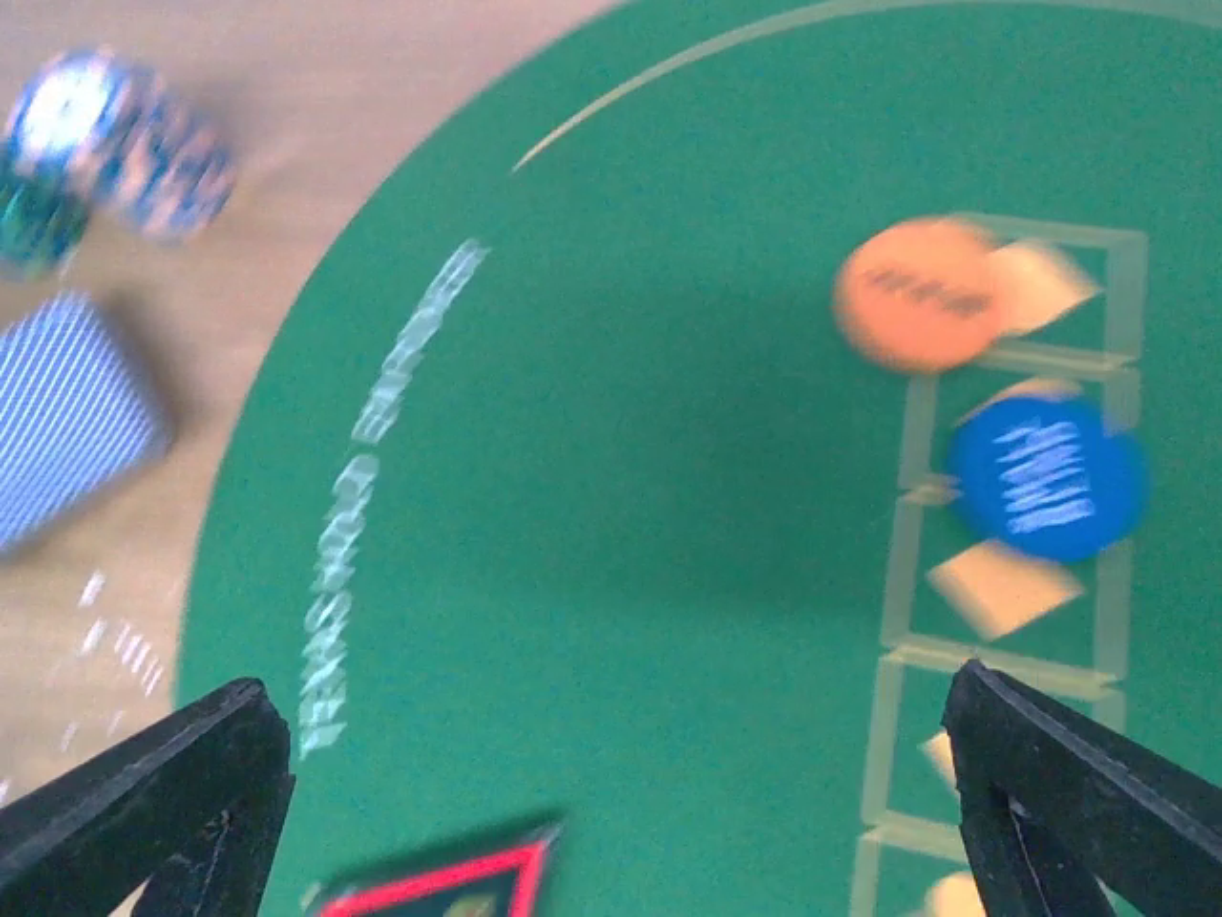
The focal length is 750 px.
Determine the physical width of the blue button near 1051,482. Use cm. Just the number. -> 5.1
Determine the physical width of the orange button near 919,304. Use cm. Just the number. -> 4.7
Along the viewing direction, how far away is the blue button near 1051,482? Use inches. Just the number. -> 8.0
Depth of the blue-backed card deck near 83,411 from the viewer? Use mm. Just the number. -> 231
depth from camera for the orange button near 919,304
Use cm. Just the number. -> 22.6
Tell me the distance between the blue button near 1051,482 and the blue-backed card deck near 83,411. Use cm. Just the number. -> 28.8
